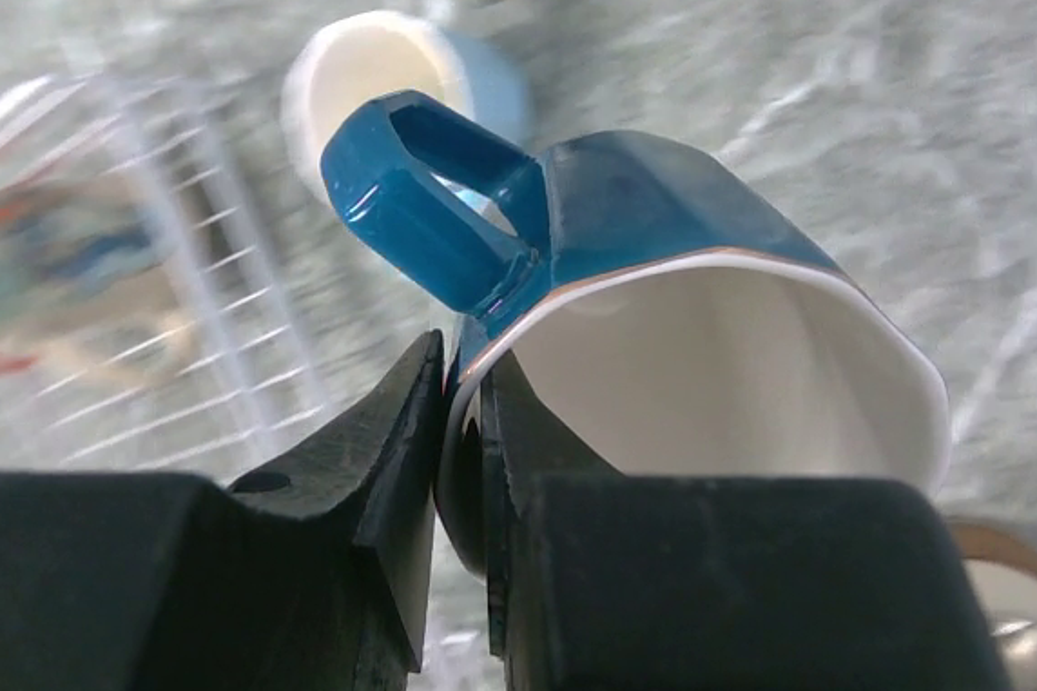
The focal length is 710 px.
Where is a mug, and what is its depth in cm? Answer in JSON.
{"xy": [8, 274], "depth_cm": 33.3}
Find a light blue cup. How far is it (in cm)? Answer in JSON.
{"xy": [377, 53], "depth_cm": 30.2}
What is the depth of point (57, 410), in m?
0.591
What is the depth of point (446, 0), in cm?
39.3
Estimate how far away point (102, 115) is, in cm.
50.9
